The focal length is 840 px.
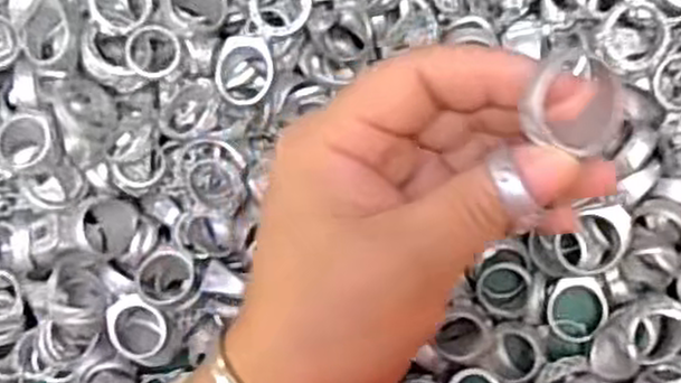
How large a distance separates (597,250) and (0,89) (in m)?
0.25

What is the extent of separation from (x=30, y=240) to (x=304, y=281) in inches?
6.75

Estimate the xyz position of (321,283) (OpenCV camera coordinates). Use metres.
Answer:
(-0.005, 0.025, 0.222)

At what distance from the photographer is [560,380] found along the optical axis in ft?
1.05

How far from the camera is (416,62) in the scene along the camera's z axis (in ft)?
0.75

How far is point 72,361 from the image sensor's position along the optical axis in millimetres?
357

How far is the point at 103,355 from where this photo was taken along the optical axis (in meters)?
0.36

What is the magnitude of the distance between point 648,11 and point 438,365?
0.514 feet

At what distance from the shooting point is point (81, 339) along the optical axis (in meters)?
0.36

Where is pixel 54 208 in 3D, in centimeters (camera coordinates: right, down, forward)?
(-11.5, 0.8, 34.8)

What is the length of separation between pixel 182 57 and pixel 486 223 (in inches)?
6.35

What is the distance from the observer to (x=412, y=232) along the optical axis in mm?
221

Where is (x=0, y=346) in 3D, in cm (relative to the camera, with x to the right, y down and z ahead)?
(-14.7, 6.8, 36.9)

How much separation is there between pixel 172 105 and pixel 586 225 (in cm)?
17.1

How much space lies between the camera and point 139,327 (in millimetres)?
362

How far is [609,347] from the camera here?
1.068 feet

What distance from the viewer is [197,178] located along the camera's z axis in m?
0.35
